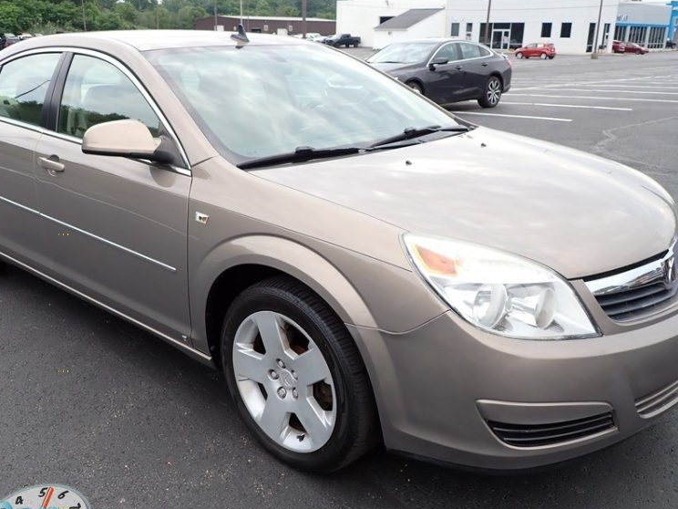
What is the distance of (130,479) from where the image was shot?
2.45 meters

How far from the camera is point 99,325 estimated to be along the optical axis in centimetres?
374

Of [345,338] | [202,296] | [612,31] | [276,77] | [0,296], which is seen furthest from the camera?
[612,31]

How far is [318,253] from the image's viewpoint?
221 centimetres

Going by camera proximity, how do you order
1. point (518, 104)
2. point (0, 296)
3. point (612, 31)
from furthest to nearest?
point (612, 31) → point (518, 104) → point (0, 296)

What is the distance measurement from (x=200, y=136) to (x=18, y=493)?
60.8 inches

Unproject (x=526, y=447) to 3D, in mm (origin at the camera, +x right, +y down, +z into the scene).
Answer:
(577, 595, 2021)

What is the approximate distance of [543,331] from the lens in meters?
1.97

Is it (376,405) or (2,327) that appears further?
(2,327)

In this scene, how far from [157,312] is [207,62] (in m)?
1.23

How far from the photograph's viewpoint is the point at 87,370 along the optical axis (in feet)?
10.6

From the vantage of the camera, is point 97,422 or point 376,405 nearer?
point 376,405

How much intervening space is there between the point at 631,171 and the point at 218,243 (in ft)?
6.51

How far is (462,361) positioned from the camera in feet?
6.41

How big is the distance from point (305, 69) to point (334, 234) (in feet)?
4.97

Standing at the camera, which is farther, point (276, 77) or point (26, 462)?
point (276, 77)

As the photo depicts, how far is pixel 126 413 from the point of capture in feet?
9.43

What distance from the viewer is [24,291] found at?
4.21 meters

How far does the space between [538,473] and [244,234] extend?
1.34 m

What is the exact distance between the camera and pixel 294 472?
2.50m

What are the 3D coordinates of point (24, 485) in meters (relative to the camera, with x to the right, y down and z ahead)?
(-1.20, 0.88, 2.41)

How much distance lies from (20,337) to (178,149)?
170 centimetres

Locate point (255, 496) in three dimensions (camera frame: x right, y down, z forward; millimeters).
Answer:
(-307, 887, 2362)
